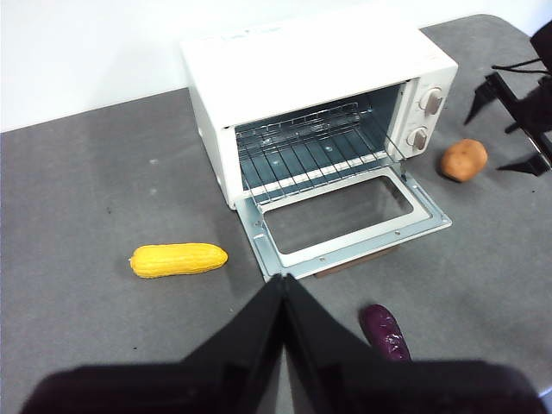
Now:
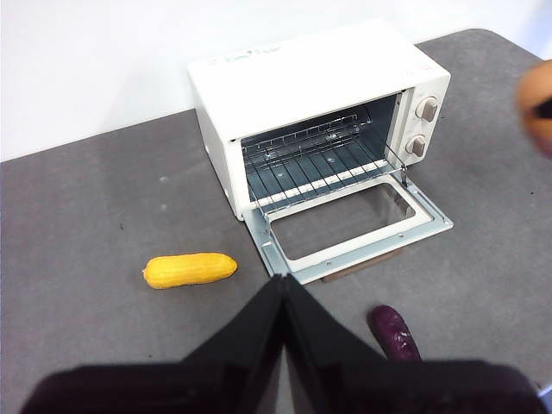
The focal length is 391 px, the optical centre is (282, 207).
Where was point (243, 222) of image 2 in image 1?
[235, 211]
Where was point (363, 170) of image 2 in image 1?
[361, 161]
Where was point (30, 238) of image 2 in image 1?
[13, 219]
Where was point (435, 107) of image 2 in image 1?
[439, 99]
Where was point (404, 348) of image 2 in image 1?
[395, 350]
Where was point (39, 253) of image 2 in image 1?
[22, 235]
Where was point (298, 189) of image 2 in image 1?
[293, 179]
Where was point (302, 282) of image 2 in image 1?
[296, 278]
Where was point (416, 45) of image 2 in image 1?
[421, 29]
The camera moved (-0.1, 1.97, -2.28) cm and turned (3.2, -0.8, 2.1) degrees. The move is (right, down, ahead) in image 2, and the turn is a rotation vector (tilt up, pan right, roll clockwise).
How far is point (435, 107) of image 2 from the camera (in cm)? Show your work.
In image 1: (439, 99)
Lens distortion: small
Corrected for the turn = (439, 99) rotated by (-3.2, 0.8, -2.1) degrees = (439, 116)
Disparity in y = 116 - 107 = 9 px, too small to triangulate
Depth ≈ 60.2 cm
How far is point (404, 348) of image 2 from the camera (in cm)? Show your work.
In image 1: (395, 350)
Lens distortion: small
Corrected for the turn = (395, 350) rotated by (-3.2, 0.8, -2.1) degrees = (409, 371)
Disparity in y = 371 - 348 = 23 px
Pixels from centre = 371 - 207 = 164 px
Depth = (focal length * move down - pixels from centre * move ahead) / disparity = (391 * 1.97 - 164 * (-2.28)) / 23 = (770.27 - (-373.92)) / 23 = 1144.19 / 23 = 49.7 cm
